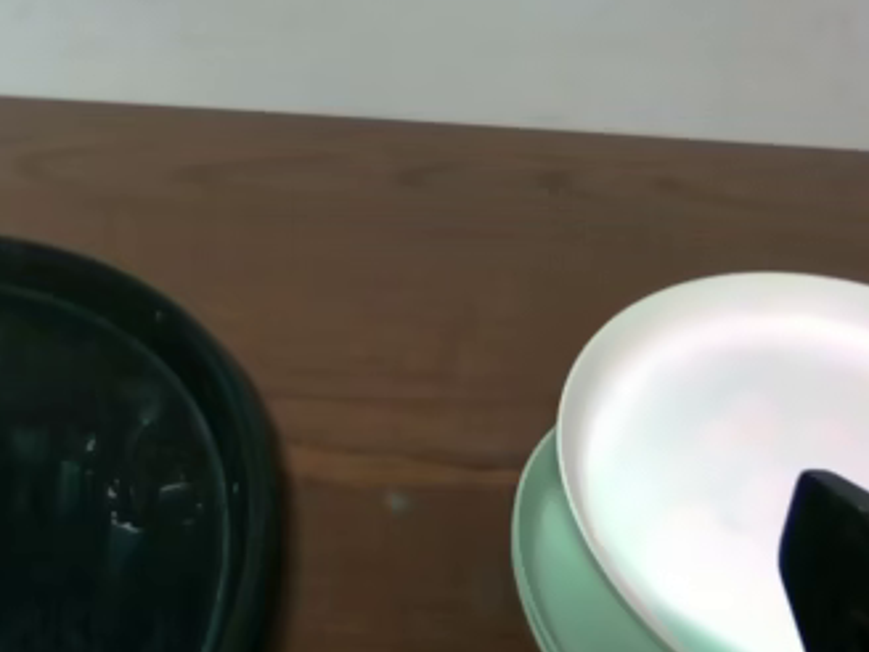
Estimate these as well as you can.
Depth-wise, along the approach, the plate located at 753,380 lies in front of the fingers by 19.9 centimetres.
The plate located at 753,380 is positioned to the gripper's right.
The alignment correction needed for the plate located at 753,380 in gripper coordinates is 15.3 centimetres right and 11.2 centimetres down.
